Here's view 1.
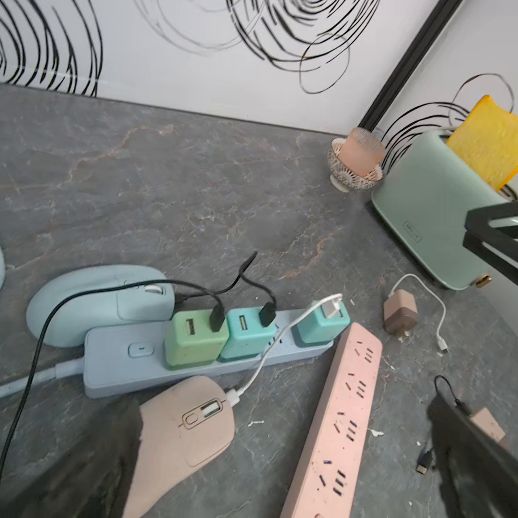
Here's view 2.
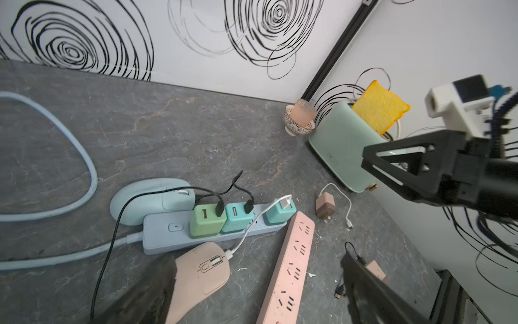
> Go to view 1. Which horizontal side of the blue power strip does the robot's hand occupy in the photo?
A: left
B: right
B
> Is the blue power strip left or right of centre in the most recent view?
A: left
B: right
A
